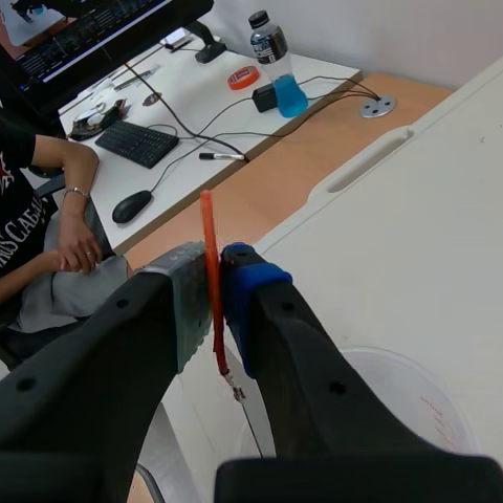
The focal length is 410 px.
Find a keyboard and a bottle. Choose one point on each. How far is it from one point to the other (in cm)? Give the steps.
Keyboard: at (144, 146), depth ≈ 110.6 cm
Bottle: at (267, 41), depth ≈ 80.6 cm
Difference across the image ≈ 35.2 cm
Depth difference = 110.6 - 80.6 = 30.0 cm
Straight-line distance = √(difference across the image² + depth difference²) = √(35.2² + 30.0²) = 46.2 cm
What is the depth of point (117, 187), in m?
1.044
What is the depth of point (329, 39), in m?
0.985
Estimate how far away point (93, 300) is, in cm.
107.2
